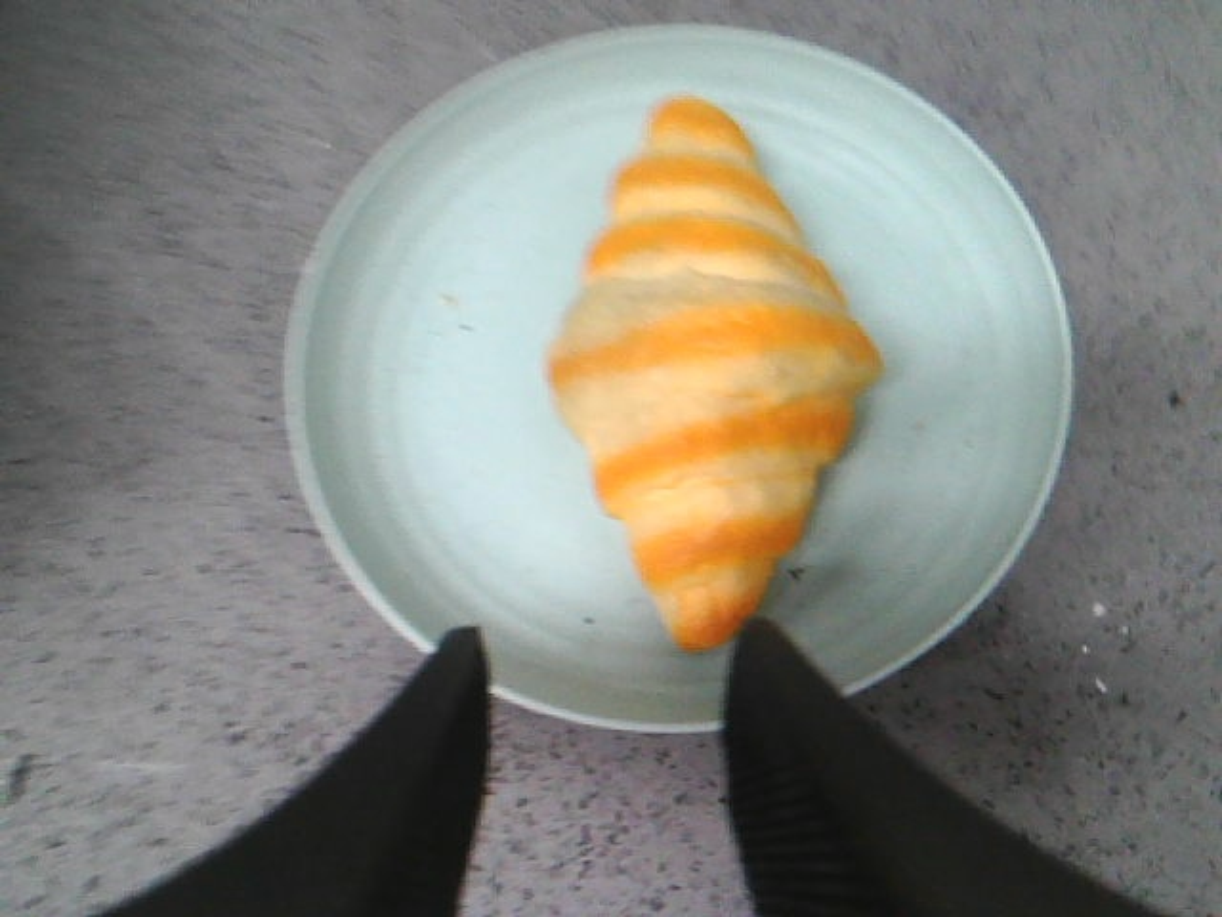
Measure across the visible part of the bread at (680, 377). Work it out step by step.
True span ≈ 7.7 cm
Edge pixels: (574, 433), (842, 295)
Apparent span = √((842 - 574)² + (433 - 295)²) = 301 px
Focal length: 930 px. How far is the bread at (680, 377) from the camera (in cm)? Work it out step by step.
Distance = focal length × true span / apparent span = 930 × 7.7 / 301 = 23.8 cm
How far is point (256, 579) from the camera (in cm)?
25.7
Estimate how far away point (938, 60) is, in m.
0.310
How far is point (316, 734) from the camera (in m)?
0.242
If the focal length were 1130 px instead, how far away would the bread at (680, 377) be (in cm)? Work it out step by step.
Distance = focal length × true span / apparent span = 1130 × 7.7 / 301 = 28.9 cm
